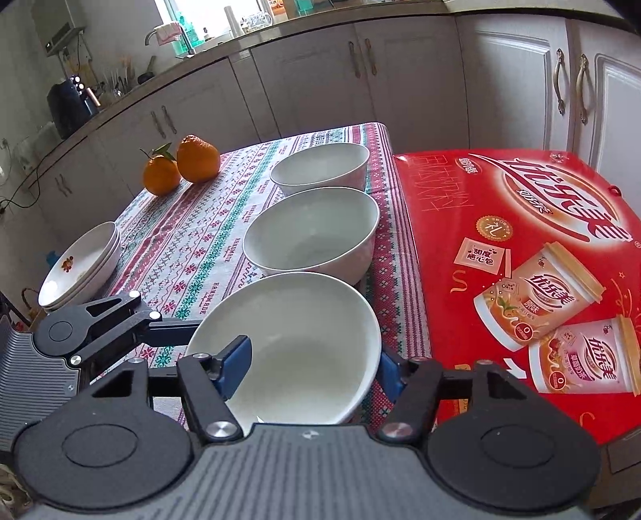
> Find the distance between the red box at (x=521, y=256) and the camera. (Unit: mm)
Approx. 228 mm.
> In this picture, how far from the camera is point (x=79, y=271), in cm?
Approx. 41.0 cm.
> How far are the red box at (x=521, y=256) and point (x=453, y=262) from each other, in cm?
Approx. 7.1 cm.
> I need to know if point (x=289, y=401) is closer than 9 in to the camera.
Yes.
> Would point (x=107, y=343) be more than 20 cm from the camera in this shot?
No.
